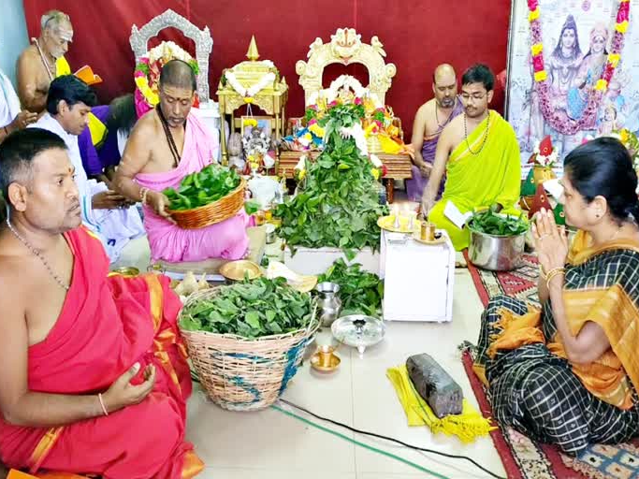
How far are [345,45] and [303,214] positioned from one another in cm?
341

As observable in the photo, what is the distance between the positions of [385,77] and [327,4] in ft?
3.43

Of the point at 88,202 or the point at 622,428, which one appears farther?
the point at 88,202

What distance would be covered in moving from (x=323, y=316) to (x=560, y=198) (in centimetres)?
161

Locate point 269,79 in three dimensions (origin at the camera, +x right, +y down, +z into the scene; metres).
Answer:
(-0.50, -1.61, 7.01)

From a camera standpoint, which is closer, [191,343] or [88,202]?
[191,343]

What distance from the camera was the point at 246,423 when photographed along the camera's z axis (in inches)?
127

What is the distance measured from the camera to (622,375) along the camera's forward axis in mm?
2874

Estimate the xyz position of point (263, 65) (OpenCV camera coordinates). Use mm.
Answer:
(-573, -1770, 7097)

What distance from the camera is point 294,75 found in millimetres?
7882

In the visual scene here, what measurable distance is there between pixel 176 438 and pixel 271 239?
297cm

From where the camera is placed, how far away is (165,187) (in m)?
4.67

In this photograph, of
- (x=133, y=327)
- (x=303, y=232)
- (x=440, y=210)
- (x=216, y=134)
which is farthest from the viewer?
(x=216, y=134)

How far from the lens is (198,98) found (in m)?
7.26

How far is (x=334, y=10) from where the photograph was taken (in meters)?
7.63

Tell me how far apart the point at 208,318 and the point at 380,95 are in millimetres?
4896

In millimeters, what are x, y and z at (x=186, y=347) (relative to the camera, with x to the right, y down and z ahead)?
(-627, 510, 3284)

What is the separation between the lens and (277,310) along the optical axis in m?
3.18

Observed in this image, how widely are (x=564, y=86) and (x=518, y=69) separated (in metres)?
0.53

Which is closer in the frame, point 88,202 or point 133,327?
point 133,327

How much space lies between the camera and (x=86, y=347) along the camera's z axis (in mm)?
2578

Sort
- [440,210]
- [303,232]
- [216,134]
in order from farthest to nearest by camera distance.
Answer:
1. [216,134]
2. [440,210]
3. [303,232]

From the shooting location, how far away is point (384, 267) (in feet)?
14.0
